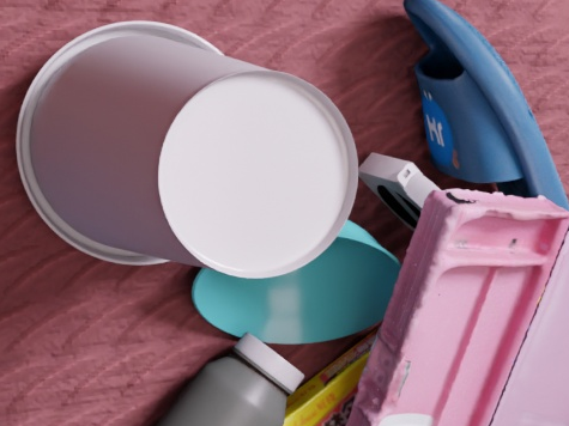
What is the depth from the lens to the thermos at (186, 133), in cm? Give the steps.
Opposite edges: (17, 148), (356, 148)
True size across the view ≈ 16.1 cm
Size in the image = 356 - 17 = 339 px
Focal length ≈ 1100 px
Distance = focal length · true size / size in the image = 1100 · 16.1 / 339 = 52.2 cm
